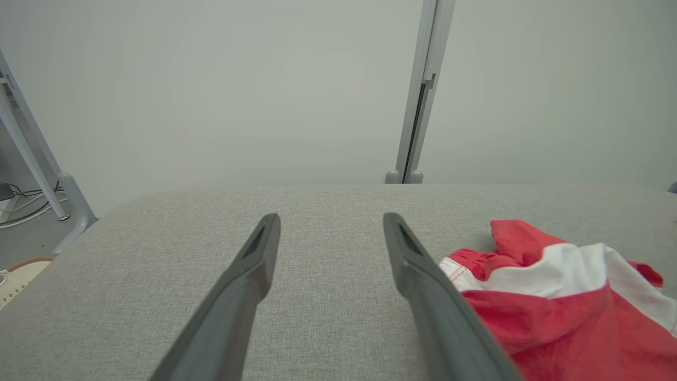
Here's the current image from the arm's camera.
**what is distance of the point at <256, 248> to the camera
Use cm. Tell me briefly.**
8.4 cm or so.

**For this image, determine the depth of the point at <609, 208>. Use cm. Tell me briefly.**
Maybe 39.5 cm.

**Of the point at <438, 165> and the point at <363, 209>, which is a longer way from the camera? Tell me briefly.**
Probably the point at <438, 165>.

**What is the distance between the camera and the point at <75, 76>, in cm? Answer in a sentence.**
The depth is 59.1 cm.

**The point at <496, 278> — depth, in cm? Tell me briefly.**
Around 15.4 cm.

